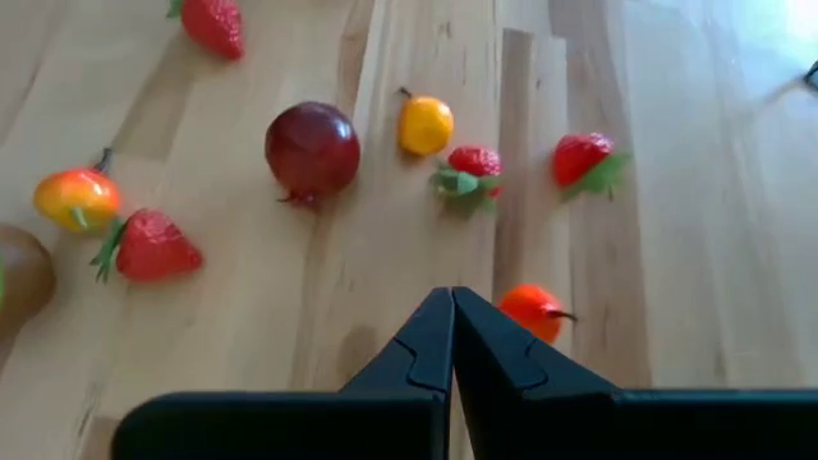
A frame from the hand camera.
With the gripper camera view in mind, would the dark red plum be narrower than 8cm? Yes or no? Yes
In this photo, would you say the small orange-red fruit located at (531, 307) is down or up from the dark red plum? Down
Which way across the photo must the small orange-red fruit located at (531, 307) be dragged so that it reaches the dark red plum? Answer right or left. Left
